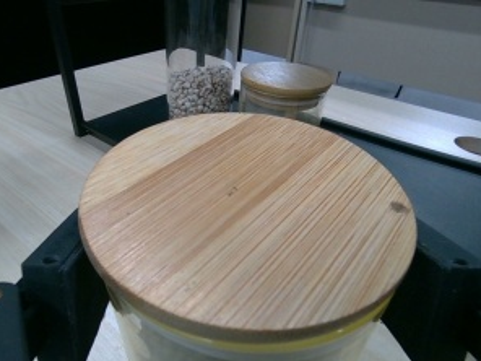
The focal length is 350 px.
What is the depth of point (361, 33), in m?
1.875
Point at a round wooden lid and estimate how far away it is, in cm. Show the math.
Pixel: (249, 218)
Edges: (82, 227), (415, 227)
Size in the image = 415 - 82 = 333 px
Actual size ~ 6.8 cm
Distance = focal length * actual size / size in the image = 350 * 6.8 / 333 = 7.1 cm
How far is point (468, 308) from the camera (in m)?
0.071
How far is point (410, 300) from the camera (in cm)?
7.9
